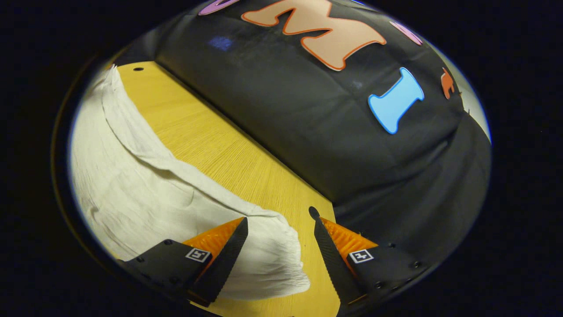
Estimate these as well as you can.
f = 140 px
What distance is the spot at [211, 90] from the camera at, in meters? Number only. 0.317
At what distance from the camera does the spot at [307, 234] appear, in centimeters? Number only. 30.4
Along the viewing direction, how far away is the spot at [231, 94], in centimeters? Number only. 32.3
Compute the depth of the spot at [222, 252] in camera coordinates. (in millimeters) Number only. 74
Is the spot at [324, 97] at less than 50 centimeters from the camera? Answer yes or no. Yes.
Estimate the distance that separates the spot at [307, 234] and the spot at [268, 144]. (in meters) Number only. 0.306
